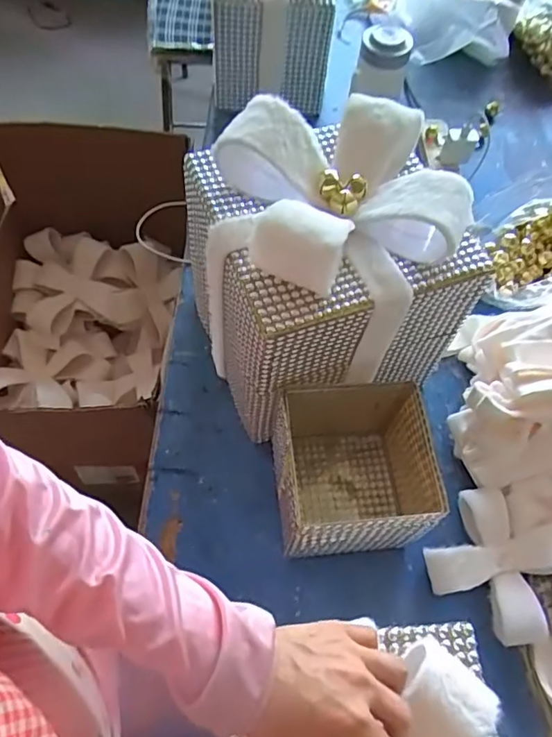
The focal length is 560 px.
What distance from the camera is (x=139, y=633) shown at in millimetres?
334

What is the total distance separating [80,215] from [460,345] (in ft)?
3.717

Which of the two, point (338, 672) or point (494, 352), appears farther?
point (494, 352)

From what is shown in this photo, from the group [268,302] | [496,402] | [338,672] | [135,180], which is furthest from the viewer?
[135,180]

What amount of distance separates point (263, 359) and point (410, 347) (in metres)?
0.228

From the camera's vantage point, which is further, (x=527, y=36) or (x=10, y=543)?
(x=527, y=36)

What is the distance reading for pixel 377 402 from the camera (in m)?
0.652

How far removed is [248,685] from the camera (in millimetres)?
335

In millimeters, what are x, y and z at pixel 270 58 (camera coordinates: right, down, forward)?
(-14, -715, 1288)

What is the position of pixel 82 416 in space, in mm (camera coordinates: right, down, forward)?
(-329, 82, 949)

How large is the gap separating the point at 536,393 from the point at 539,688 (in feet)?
1.118

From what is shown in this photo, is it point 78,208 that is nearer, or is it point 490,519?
point 490,519

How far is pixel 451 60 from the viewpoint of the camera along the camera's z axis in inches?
55.95

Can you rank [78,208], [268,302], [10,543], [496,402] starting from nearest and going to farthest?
[10,543]
[268,302]
[496,402]
[78,208]

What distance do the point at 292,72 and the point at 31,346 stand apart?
3.149 ft

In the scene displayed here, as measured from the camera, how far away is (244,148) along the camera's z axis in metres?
0.583

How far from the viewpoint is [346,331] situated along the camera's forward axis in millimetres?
588

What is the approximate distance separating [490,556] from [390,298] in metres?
0.348

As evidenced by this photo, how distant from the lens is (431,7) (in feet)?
4.900

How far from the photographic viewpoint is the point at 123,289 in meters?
1.530

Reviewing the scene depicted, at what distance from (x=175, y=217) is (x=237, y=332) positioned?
457 millimetres

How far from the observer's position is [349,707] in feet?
1.132

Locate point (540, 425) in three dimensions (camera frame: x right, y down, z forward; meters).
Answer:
(0.334, 0.072, 0.704)
